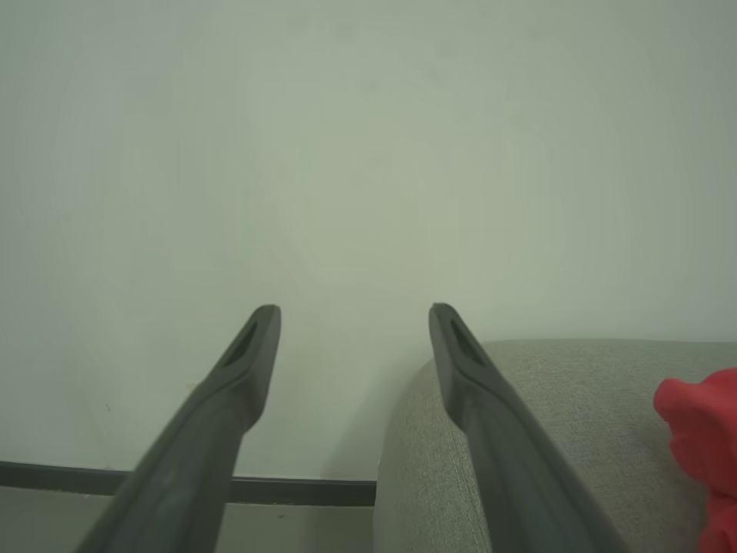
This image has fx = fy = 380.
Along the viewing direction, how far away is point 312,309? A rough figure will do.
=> About 41 cm.
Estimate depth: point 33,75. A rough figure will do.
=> About 33 cm.
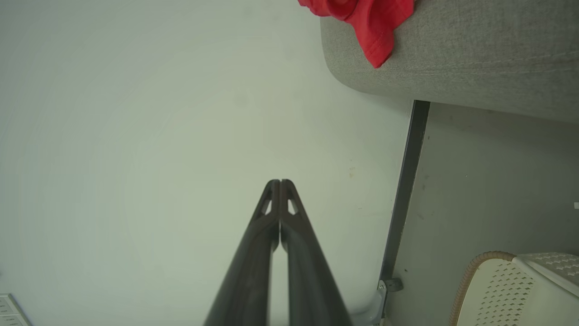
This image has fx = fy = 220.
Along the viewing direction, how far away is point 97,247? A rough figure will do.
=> About 64 cm.
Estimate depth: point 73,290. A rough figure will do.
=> About 68 cm.
